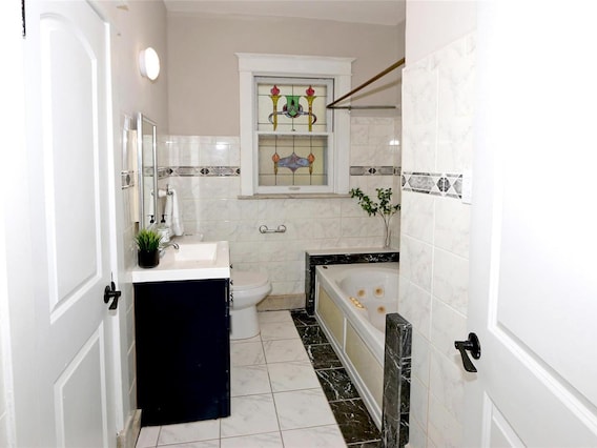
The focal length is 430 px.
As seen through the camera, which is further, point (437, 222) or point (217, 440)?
point (217, 440)

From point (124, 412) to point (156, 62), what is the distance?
190 centimetres

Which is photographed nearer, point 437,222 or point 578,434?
point 578,434

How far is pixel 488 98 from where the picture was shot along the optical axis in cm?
106

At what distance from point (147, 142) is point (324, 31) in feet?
6.96

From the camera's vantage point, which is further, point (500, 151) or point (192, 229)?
point (192, 229)

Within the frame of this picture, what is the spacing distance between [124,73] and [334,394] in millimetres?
2089

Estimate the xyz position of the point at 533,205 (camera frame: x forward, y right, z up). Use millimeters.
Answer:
(890, 474, 37)

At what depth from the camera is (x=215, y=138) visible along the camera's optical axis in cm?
375

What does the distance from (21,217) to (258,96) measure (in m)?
3.17

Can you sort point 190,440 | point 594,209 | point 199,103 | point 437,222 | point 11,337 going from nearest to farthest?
point 594,209 < point 11,337 < point 437,222 < point 190,440 < point 199,103

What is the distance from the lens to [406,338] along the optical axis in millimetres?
1896

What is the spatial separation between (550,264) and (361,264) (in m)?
3.06

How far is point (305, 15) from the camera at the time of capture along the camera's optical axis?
3711 millimetres

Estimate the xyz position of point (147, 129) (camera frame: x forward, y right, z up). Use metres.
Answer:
(2.50, -0.89, 0.55)

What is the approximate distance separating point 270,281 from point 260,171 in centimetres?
102

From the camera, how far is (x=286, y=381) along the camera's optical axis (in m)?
2.73

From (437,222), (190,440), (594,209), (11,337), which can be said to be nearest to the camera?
(594,209)

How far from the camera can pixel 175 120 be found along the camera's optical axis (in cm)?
365

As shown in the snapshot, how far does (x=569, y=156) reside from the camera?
2.58ft

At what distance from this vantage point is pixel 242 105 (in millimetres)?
3755

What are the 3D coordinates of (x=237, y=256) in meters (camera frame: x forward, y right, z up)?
(3.91, -0.56, -0.29)

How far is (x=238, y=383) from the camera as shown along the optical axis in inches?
106
